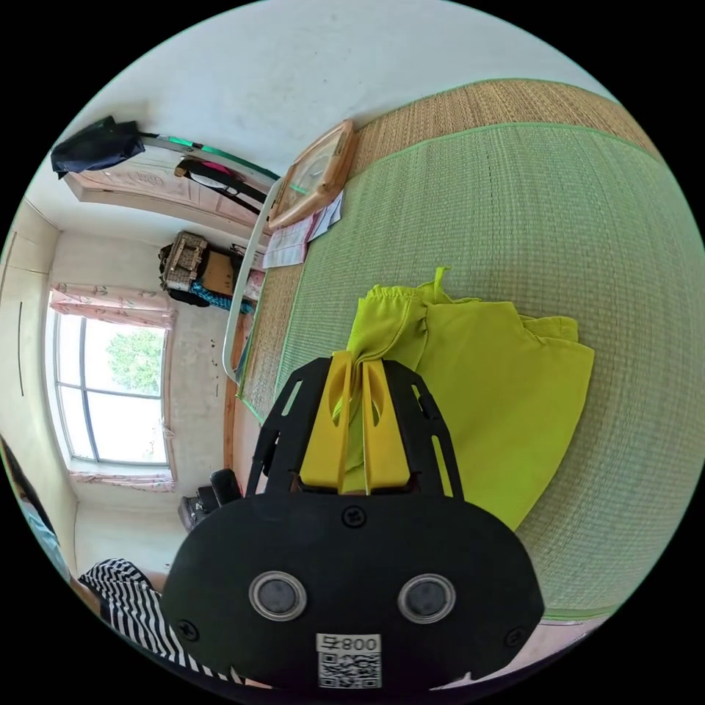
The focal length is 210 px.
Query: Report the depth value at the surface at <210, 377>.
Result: It's 267.4 centimeters away.
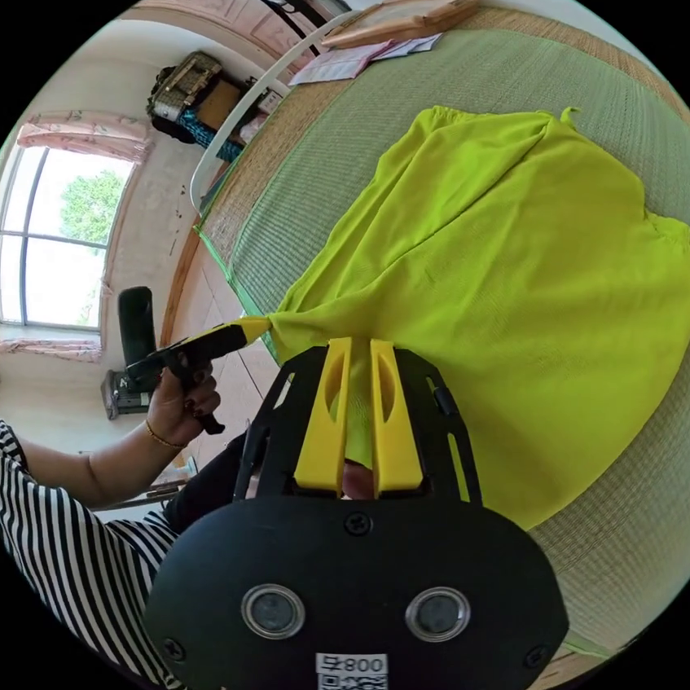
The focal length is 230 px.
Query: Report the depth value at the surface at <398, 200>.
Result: It's 19.5 centimeters away.
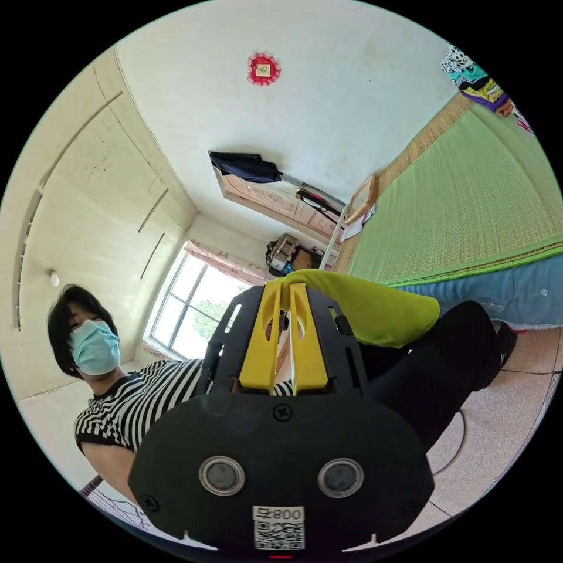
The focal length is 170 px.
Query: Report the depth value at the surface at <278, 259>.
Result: It's 299.1 centimeters away.
